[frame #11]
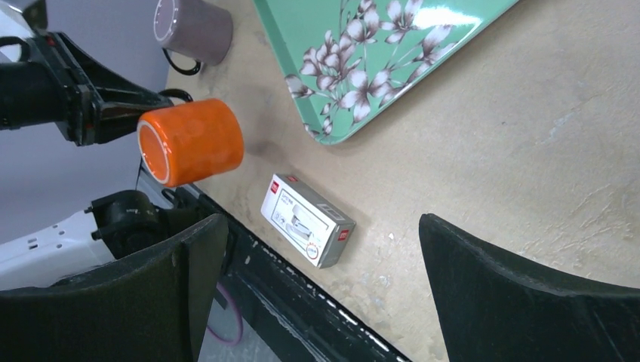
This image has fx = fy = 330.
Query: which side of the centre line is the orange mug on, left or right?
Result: Left.
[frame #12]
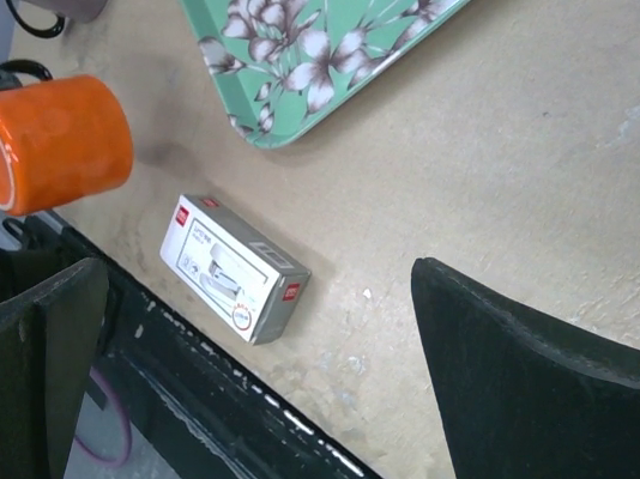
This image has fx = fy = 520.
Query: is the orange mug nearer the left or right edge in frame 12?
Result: Left.
